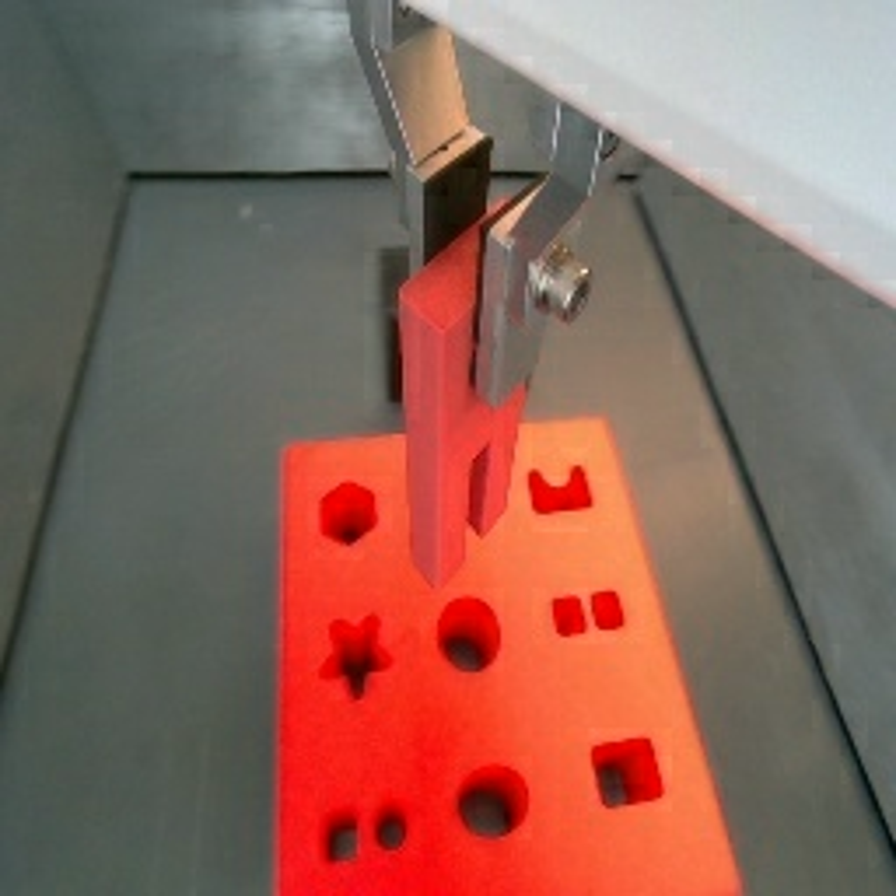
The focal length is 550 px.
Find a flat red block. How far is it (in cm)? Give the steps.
Position in the image: (530, 754)
Opposite edges: (281, 656), (677, 656)
Size in pixels = 677 − 281 = 396 px
Real size ≈ 23.0 cm
Depth = focal length × real size / size in pixels = 550 × 23.0 / 396 = 31.9 cm
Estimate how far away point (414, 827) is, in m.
0.273
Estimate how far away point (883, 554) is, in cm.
37.1
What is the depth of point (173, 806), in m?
0.311
